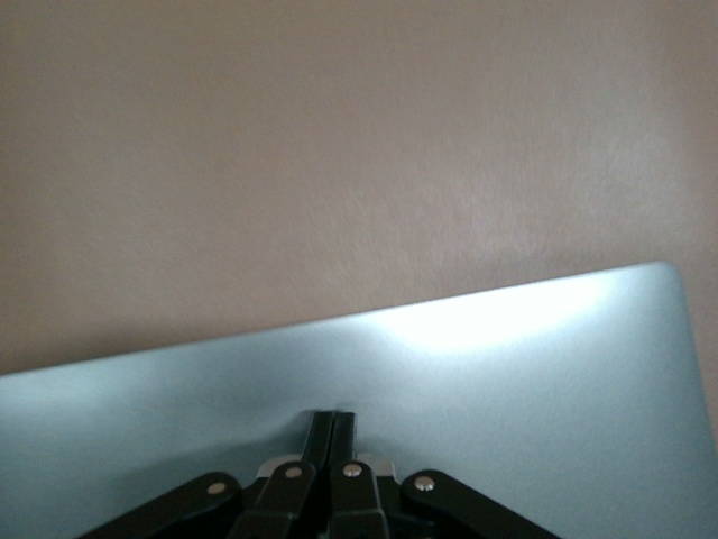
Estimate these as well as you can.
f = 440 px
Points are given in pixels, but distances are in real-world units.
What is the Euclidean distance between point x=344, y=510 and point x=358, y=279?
4.0 in
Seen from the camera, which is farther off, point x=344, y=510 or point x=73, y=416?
Point x=73, y=416
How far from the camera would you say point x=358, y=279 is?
7.2 in
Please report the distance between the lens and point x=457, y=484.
4.3 in
